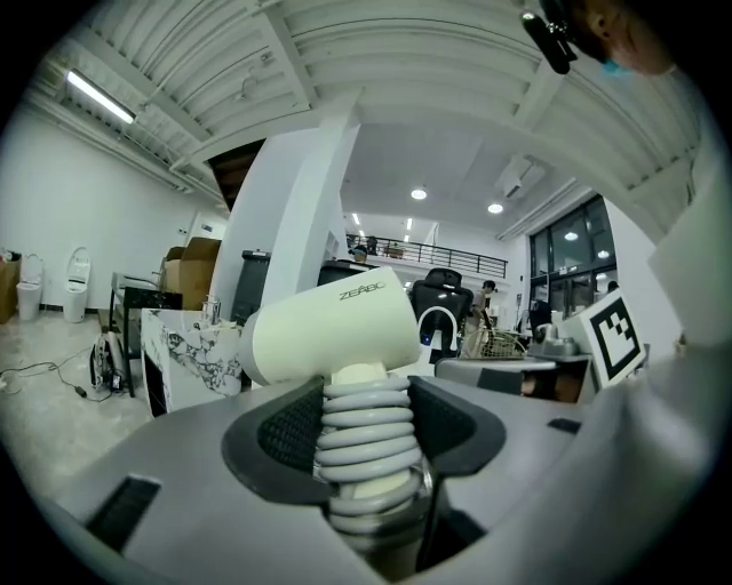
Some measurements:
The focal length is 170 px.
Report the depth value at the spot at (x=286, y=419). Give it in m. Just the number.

0.064

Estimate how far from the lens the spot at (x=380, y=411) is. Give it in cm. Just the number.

8.4

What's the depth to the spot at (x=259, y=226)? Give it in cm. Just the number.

150.7

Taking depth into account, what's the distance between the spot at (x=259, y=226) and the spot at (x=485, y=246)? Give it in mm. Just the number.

7423

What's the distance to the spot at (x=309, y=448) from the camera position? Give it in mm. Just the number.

79

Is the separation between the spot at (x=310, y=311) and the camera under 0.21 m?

yes

